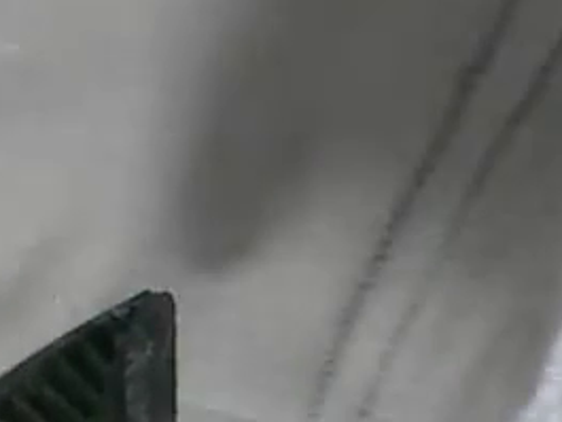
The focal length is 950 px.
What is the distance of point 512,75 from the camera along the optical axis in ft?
0.469

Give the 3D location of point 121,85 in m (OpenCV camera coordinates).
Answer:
(-0.024, -0.019, 0.143)

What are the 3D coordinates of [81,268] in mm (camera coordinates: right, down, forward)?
(-33, 10, 158)

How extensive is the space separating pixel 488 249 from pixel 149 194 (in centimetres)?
5.6

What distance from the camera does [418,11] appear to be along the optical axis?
0.454ft

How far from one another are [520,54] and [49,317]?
8.8 cm

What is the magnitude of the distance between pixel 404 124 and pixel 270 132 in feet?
0.067

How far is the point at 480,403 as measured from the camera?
0.569ft

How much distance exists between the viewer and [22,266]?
15.7 cm

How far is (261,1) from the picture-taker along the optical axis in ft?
0.450

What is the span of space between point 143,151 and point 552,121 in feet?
0.206

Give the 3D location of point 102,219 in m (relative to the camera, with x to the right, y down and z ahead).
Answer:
(-0.029, 0.001, 0.154)

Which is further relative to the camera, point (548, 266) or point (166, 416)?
point (548, 266)

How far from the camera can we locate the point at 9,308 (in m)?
0.162

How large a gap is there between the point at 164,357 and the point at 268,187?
0.123 feet

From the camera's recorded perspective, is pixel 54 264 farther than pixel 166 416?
Yes

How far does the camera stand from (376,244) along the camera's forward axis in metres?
0.157

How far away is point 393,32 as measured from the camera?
140mm

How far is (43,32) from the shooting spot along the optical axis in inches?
5.46
